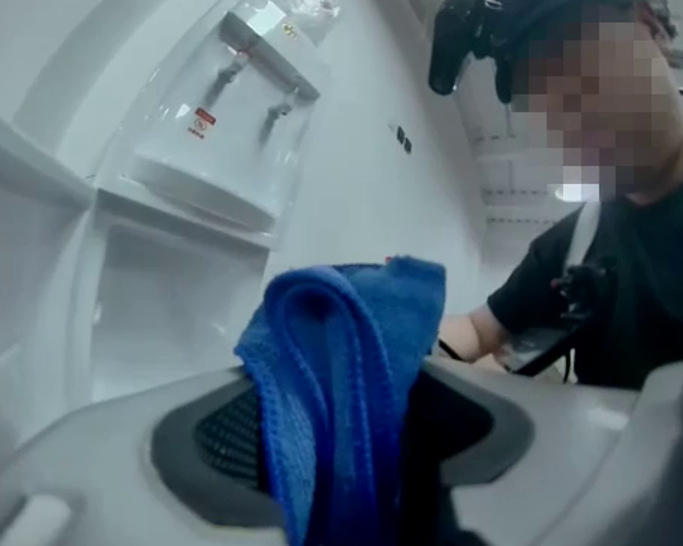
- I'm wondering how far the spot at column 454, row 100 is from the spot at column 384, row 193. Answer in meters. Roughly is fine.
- approximately 2.27m
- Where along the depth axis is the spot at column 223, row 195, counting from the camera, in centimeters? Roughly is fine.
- approximately 27cm
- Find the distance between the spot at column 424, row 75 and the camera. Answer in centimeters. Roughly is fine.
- approximately 152cm
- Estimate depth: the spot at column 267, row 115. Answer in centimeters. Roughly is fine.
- approximately 35cm
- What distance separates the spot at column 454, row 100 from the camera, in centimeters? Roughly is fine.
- approximately 219cm
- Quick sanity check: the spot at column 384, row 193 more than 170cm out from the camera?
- no
